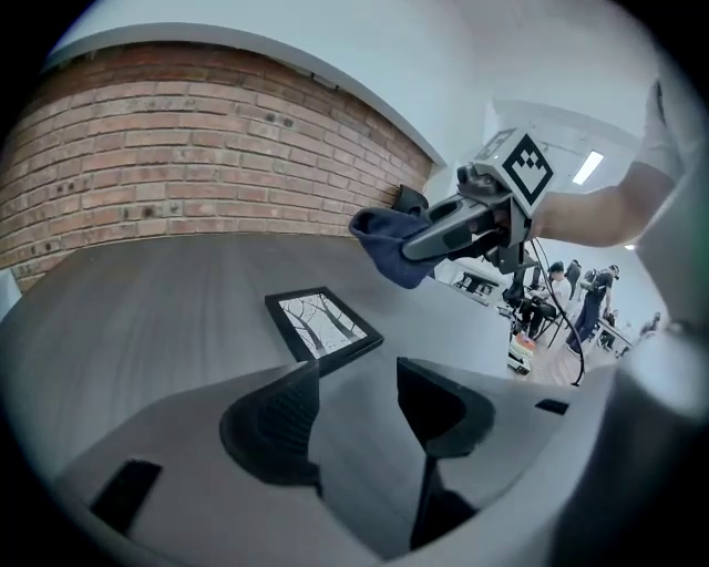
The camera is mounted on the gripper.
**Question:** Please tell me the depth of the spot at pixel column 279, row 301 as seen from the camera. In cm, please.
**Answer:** 23.8 cm

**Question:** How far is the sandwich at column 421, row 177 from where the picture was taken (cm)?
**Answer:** Not in this picture

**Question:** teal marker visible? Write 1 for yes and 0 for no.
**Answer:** 0

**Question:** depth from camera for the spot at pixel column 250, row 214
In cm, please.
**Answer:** 53.6 cm

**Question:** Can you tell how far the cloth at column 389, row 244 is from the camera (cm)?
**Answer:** 18.5 cm

